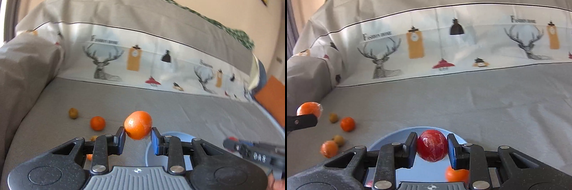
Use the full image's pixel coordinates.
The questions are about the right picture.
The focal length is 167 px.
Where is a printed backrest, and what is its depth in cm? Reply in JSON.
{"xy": [456, 41], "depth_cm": 61.3}
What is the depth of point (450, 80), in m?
0.514
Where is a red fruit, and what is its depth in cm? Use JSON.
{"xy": [433, 145], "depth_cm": 12.2}
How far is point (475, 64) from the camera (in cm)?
57.2
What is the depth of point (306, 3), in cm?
69.4
